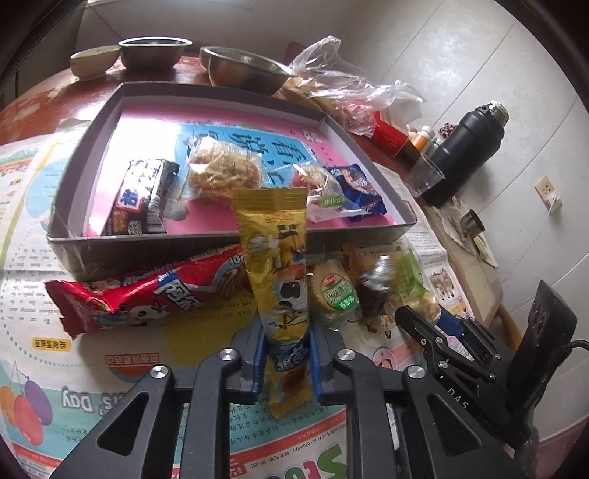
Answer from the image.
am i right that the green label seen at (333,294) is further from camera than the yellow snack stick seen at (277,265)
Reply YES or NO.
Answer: YES.
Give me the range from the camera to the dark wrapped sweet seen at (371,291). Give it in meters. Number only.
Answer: 0.146
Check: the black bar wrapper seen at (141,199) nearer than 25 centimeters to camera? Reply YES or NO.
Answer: YES.
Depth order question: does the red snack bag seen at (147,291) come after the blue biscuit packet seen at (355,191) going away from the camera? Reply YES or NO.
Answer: NO.
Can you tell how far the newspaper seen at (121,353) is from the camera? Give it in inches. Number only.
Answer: 3.3
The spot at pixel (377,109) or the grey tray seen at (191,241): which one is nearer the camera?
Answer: grey tray seen at (191,241)
